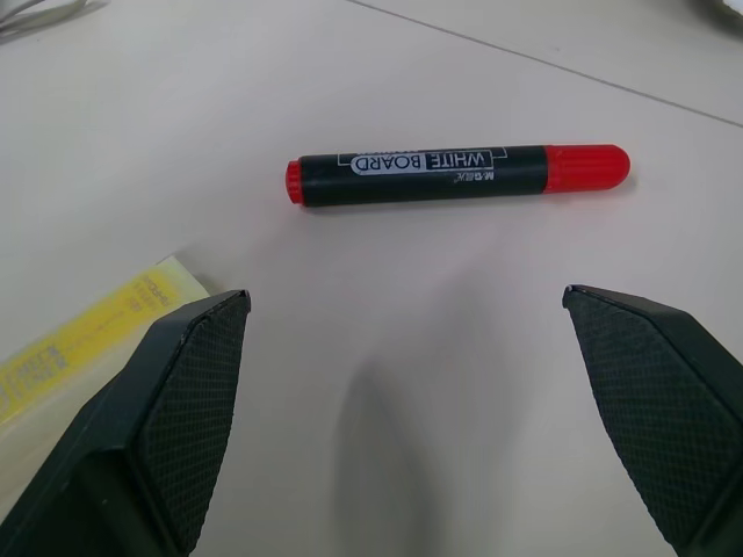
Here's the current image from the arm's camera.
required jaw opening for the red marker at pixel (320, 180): 0.7 in.
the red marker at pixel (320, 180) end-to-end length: 4.8 in.
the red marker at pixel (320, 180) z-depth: 6.3 in.
